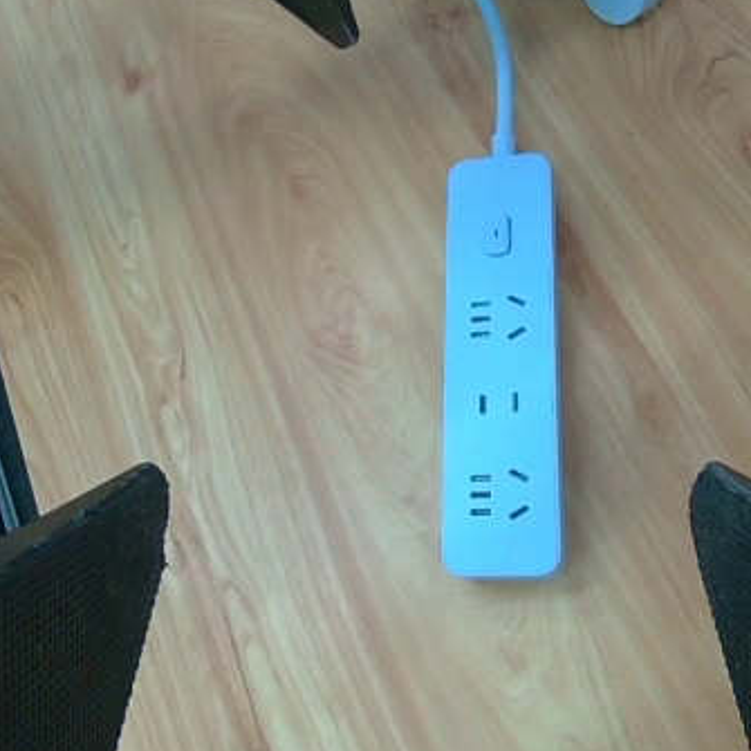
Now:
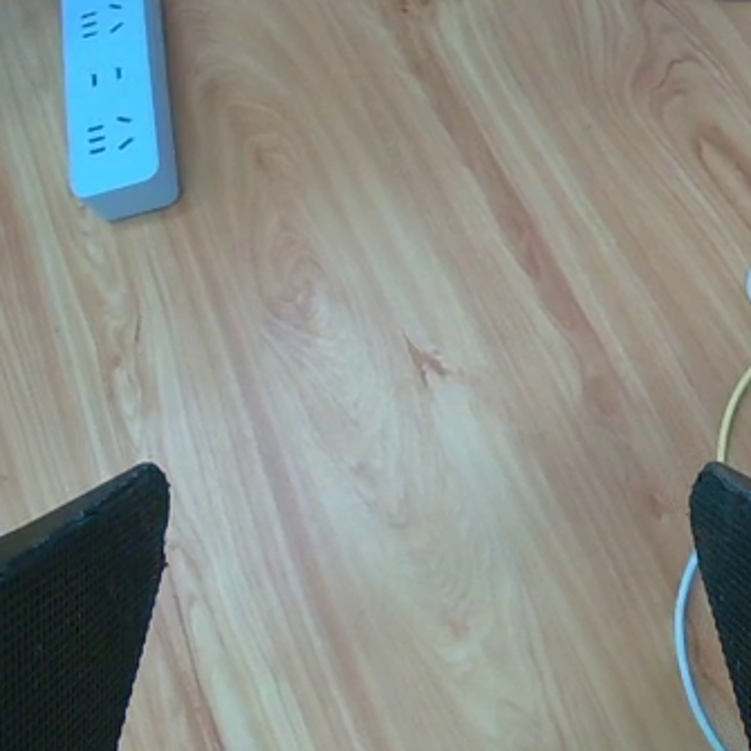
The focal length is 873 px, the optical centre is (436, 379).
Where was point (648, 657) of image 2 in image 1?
[716, 689]
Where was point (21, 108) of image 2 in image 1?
[61, 150]
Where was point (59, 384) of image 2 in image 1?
[109, 424]
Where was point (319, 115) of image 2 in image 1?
[353, 138]
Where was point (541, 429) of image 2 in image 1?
[593, 452]
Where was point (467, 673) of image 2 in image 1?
[527, 709]
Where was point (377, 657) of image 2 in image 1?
[435, 694]
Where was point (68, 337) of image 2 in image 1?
[116, 377]
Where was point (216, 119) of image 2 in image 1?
[251, 149]
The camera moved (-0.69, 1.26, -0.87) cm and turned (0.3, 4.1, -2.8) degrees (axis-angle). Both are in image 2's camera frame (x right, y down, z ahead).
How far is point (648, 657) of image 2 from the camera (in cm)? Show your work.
Match in image 1: (716, 689)
Lens distortion: small
Corrected for the turn = (716, 689) rotated by (-0.3, -4.1, 2.8) degrees = (634, 700)
Disparity in y = 700 - 657 = 43 px
Pixels from centre = 700 - 379 = 321 px
Depth = (focal length * move down - pixels from centre * move ahead) / disparity = (873 * 1.26 - 321 * (-0.87)) / 43 = (1099.98 - (-279.27)) / 43 = 1379.25 / 43 = 32.1 cm
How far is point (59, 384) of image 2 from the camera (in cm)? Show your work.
Match in image 1: (109, 424)
Lens distortion: small
Corrected for the turn = (109, 424) rotated by (-0.3, -4.1, 2.8) degrees = (34, 412)
Disparity in y = 412 - 384 = 28 px
Pixels from centre = 412 - 379 = 33 px
Depth = (focal length * move down - pixels from centre * move ahead) / disparity = (873 * 1.26 - 33 * (-0.87)) / 28 = (1099.98 - (-28.71)) / 28 = 1128.69 / 28 = 40.3 cm
